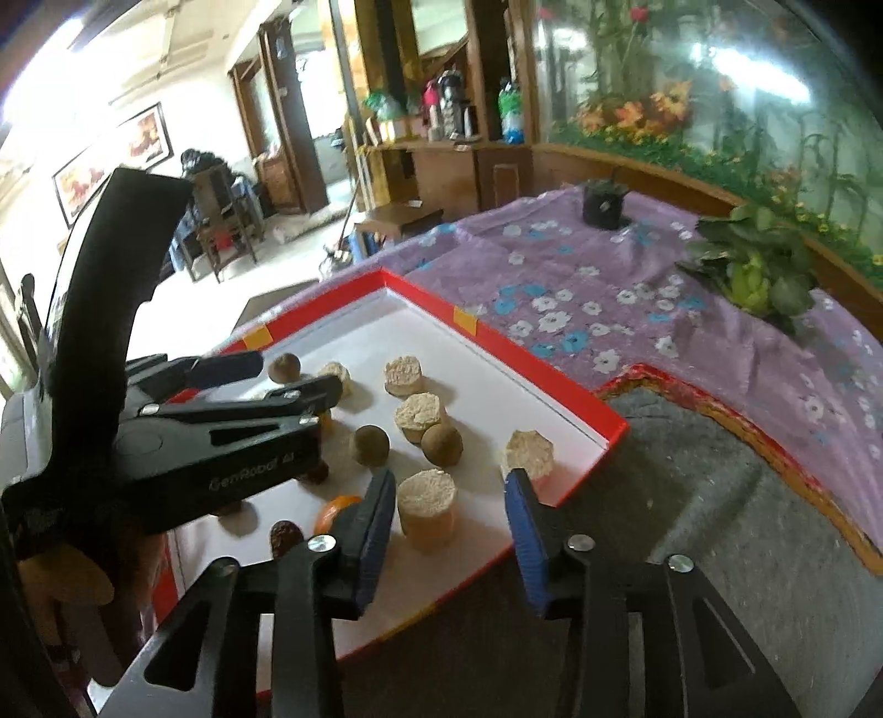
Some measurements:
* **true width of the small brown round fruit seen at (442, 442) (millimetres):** 21
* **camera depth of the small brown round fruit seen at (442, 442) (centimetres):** 16.8
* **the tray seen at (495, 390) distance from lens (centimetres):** 21.4
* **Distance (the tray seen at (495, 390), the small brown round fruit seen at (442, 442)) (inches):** 2.5
